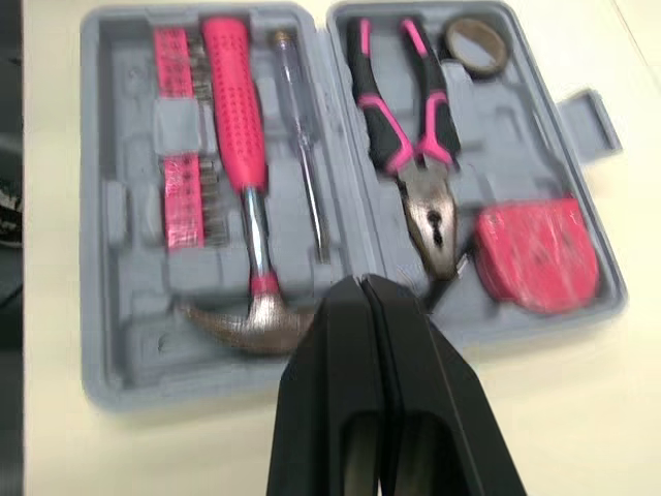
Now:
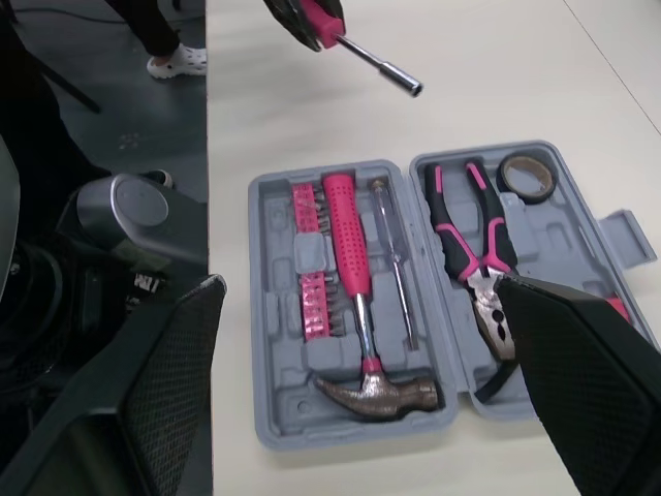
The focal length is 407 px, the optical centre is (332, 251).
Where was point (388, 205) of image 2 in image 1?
[296, 67]
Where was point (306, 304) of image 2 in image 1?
[170, 199]
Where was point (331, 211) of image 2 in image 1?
[212, 70]
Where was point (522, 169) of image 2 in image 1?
[470, 37]
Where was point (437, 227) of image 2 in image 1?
[361, 101]
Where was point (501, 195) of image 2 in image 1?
[444, 66]
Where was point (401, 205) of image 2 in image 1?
[312, 66]
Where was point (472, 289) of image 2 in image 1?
[403, 184]
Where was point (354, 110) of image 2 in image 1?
out of view
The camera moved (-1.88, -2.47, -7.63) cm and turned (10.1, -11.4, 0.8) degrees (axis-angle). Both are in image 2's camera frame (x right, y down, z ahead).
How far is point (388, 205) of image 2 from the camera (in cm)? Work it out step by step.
Same point in image 1: (296, 67)
Lens distortion: small
Corrected for the turn = (296, 67) rotated by (-10.1, 11.4, -0.8) degrees = (375, 148)
Parallax in y = 148 − 205 = -57 px
Pixels from centre = 148 − 251 = -103 px
Depth = (focal length × move down − pixels from centre × move ahead) ÷ parallax = (407 × (-2.47) − (-103) × (-7.63)) ÷ (-57) = (-1005.29 − 785.89) ÷ (-57) = -1791.18 ÷ (-57) = 31.4 cm
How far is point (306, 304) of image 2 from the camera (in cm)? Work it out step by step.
Same point in image 1: (170, 199)
Lens distortion: small
Corrected for the turn = (170, 199) rotated by (-10.1, 11.4, -0.8) degrees = (259, 274)
Parallax in x = 259 − 306 = -47 px
Pixels from centre = 259 − 332 = -73 px
Depth = (focal length × move right − pixels from centre × move ahead) ÷ parallax = (407 × (-1.88) − (-73) × (-7.63)) ÷ (-47) = (-765.16 − 556.99) ÷ (-47) = -1322.15 ÷ (-47) = 28.1 cm
